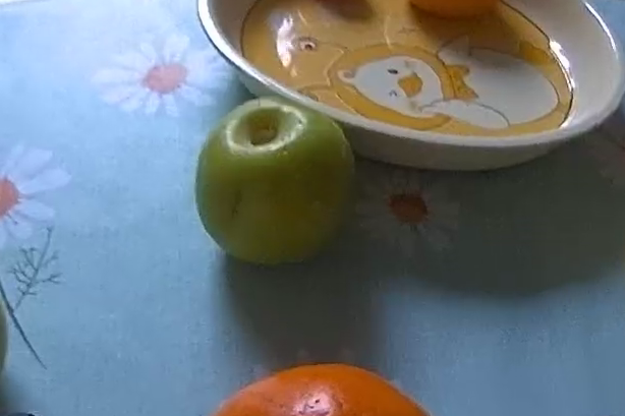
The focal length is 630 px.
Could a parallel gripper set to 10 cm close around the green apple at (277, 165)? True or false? true
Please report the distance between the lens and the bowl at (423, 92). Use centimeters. 27.2 cm
